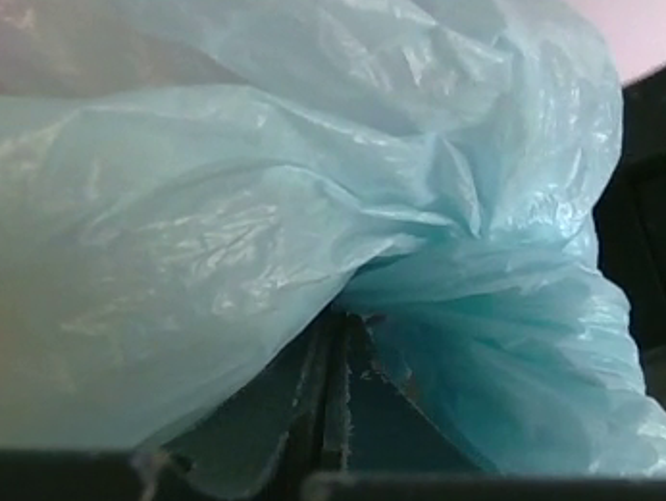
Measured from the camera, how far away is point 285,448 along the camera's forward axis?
0.081 meters

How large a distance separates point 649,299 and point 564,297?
6.0 cm

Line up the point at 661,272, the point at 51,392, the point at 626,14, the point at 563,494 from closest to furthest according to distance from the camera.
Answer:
the point at 563,494 → the point at 51,392 → the point at 661,272 → the point at 626,14

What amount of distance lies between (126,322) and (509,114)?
0.076m

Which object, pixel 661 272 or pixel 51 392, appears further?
pixel 661 272

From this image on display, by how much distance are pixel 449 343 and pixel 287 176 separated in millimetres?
40

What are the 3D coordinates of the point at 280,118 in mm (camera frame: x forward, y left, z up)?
(131, 9, 23)

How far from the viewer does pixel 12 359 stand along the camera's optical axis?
0.116 meters

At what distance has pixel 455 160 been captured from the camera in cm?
13.3

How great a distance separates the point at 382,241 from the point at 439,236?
0.011 meters

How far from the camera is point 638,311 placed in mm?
174

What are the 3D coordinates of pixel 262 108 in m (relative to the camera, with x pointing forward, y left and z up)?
(0.131, 0.012, 0.025)

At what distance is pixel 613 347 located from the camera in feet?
0.400

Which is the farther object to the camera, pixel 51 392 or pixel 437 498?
pixel 51 392

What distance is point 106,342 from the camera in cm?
11.4

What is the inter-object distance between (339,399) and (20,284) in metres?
0.055

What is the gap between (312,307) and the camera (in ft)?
0.402

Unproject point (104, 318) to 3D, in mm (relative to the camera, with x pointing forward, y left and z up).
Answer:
(115, 34, -10)

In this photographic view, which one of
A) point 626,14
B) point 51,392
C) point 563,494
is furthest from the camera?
point 626,14

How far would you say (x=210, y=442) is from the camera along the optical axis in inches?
3.30

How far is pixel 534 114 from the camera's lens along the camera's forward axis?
0.454 feet

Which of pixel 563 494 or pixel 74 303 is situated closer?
pixel 563 494
